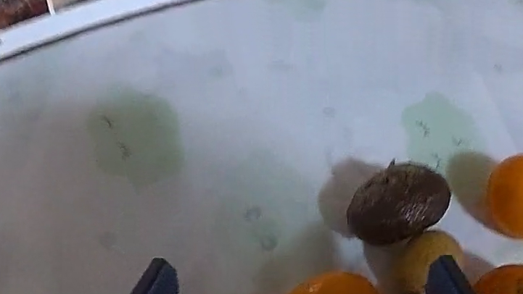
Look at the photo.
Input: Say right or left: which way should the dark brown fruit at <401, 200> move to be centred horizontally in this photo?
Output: left
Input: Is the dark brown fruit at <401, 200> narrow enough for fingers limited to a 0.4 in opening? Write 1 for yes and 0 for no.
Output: 0
